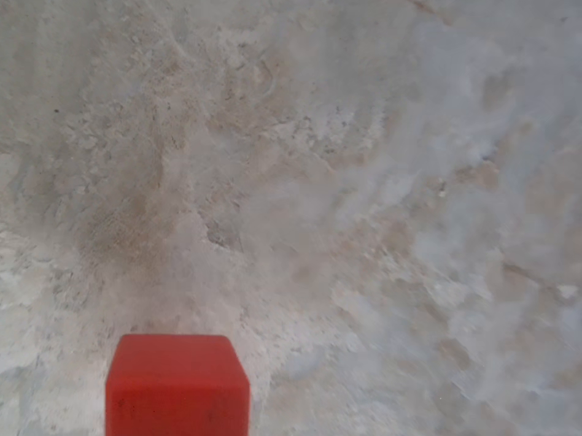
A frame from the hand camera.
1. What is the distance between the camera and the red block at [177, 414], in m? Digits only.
0.077
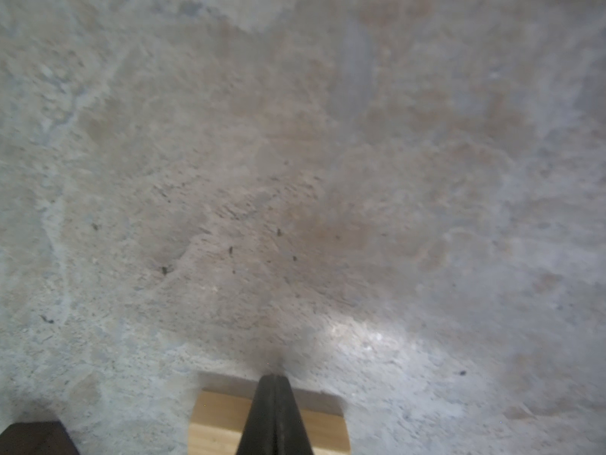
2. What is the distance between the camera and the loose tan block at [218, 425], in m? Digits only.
0.090
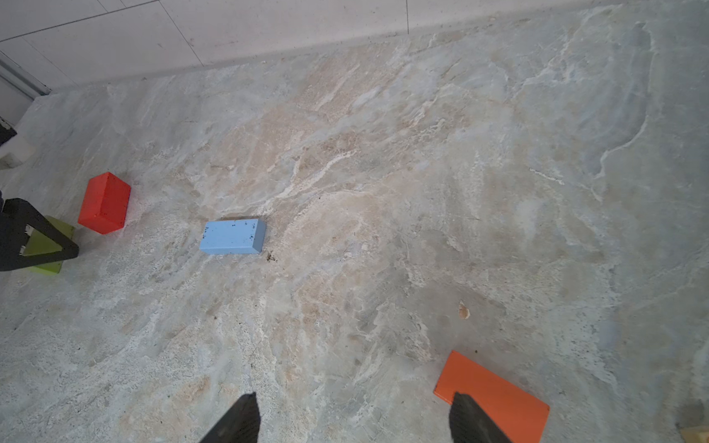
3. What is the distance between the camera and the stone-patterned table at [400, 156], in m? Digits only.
0.281
